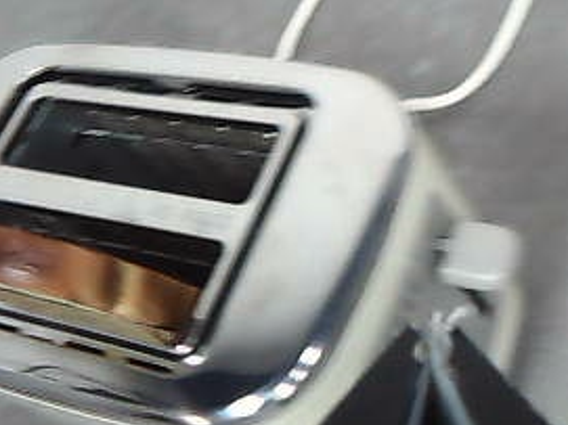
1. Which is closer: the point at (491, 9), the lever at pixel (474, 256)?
the lever at pixel (474, 256)
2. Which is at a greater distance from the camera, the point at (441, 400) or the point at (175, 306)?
the point at (175, 306)
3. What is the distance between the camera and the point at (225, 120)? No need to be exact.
roughly 40 cm
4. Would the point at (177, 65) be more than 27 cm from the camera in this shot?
yes
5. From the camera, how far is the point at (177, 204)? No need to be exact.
roughly 38 cm
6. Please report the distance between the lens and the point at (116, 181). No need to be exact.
roughly 41 cm
